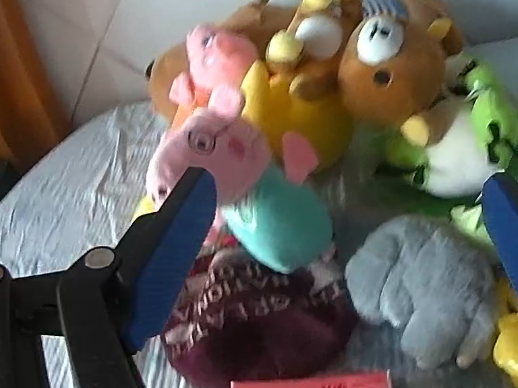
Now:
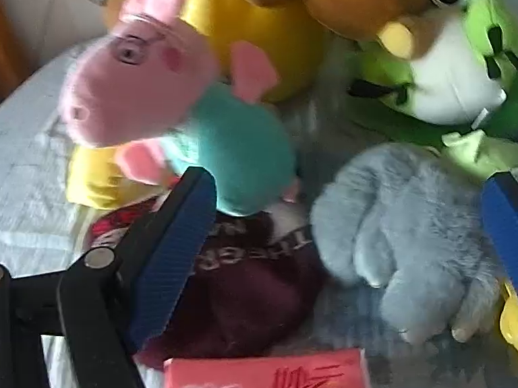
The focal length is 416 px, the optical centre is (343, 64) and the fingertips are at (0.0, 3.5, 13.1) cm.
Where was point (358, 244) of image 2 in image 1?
[384, 293]
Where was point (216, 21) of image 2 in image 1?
[264, 111]
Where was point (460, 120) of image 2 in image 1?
[466, 194]
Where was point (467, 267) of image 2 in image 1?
[468, 309]
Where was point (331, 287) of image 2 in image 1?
[361, 327]
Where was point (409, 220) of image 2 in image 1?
[425, 275]
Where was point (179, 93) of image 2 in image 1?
[241, 175]
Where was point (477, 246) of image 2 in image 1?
[476, 293]
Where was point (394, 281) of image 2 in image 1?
[411, 321]
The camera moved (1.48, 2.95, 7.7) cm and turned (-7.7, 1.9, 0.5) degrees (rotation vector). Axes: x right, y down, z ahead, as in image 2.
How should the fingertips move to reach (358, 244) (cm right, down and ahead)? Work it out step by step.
Match in image 1: (384, 293)
Lens distortion: too large to triangulate
Estimated depth: about 25.1 cm
Right of the camera: about 0.9 cm
Down from the camera: about 11.7 cm
From the fingertips = (right, down, depth) - fingertips = (0.9, 11.7, 25.1) - (0.0, 3.5, 13.1) = (0.9, 8.2, 12.0) cm
Would closing now pinch that exact spot? no
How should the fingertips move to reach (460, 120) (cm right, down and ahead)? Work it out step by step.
Match in image 1: (466, 194)
Lens distortion: too large to triangulate
Estimated depth: about 33.0 cm
Right of the camera: about 9.6 cm
Down from the camera: about 4.7 cm
From the fingertips = (right, down, depth) - fingertips = (9.6, 4.7, 33.0) - (0.0, 3.5, 13.1) = (9.6, 1.2, 19.9) cm
Would closing now pinch that exact spot? no
